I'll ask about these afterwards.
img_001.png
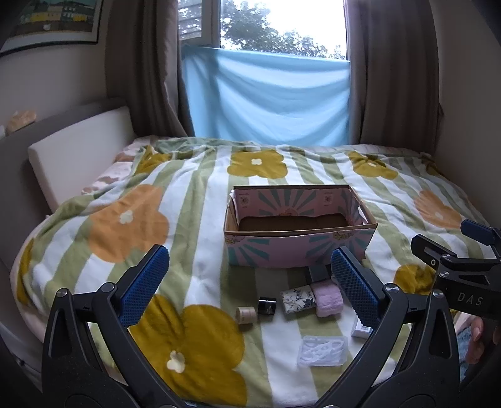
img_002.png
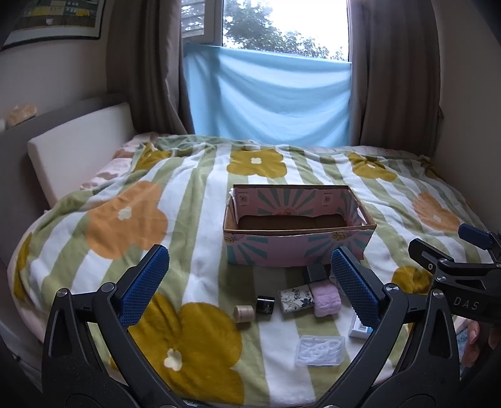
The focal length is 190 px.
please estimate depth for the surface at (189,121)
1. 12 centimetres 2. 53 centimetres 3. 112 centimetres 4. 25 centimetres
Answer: 3.
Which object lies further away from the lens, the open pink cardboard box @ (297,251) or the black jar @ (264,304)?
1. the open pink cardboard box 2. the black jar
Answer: 1.
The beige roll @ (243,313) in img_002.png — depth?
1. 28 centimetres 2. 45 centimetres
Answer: 1.
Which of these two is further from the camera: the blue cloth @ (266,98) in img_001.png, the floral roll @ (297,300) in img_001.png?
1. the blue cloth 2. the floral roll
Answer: 1.
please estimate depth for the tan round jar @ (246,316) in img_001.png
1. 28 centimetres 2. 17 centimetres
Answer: 1.
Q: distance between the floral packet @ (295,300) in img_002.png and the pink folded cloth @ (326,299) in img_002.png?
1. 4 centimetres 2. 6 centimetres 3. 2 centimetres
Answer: 2.
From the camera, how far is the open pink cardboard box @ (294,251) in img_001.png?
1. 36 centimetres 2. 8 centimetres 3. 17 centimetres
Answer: 1.
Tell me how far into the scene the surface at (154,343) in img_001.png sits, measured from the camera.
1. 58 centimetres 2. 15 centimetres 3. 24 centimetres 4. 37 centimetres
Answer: 3.
